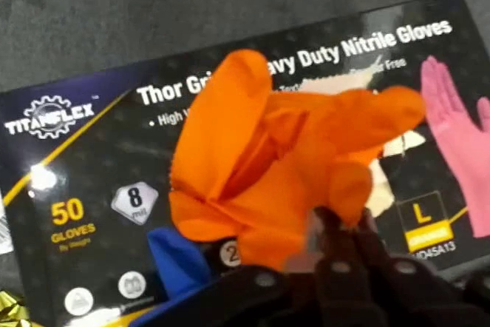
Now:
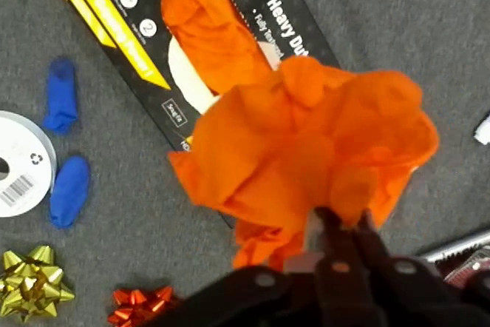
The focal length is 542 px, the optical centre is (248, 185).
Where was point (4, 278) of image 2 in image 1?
out of view
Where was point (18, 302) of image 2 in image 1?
out of view
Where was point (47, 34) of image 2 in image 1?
[34, 49]
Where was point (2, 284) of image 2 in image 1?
out of view
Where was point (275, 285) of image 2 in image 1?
on the gripper
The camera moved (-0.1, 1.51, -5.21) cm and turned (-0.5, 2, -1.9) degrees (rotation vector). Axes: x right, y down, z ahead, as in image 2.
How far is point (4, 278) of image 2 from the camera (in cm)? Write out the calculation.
Match in image 1: out of view, so can't triangulate
Depth ≈ 45.6 cm
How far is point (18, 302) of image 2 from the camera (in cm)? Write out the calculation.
Match in image 1: out of view, so can't triangulate
Depth ≈ 46.1 cm
